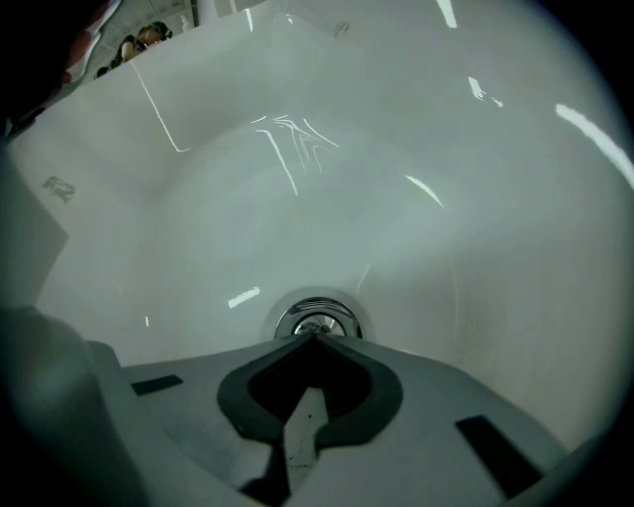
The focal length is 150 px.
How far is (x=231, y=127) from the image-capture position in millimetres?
305

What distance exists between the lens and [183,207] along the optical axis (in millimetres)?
271
